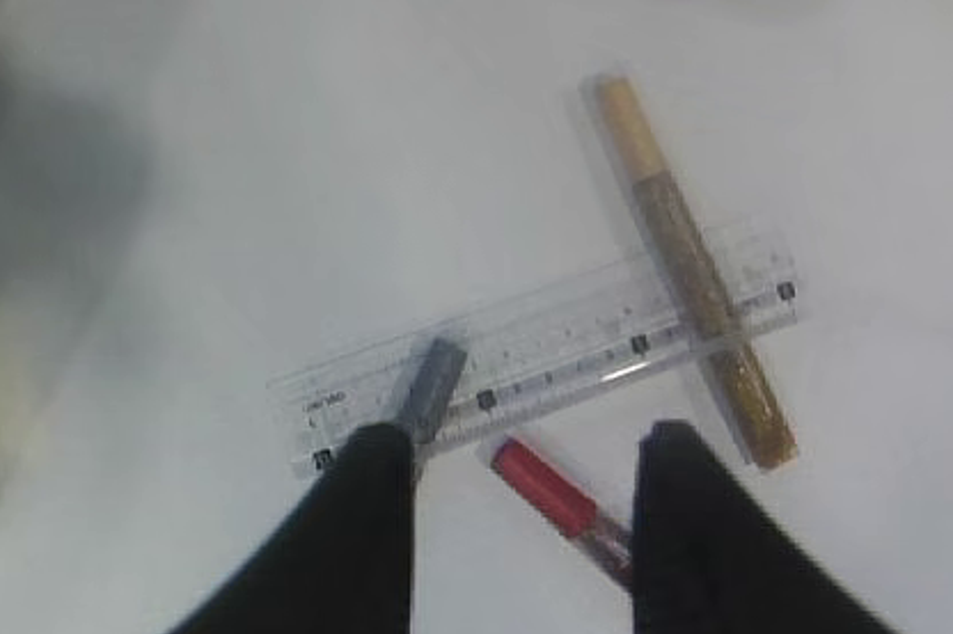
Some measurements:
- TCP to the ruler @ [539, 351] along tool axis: 20.7 cm
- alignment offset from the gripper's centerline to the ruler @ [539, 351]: right by 0.7 cm, down by 9.4 cm
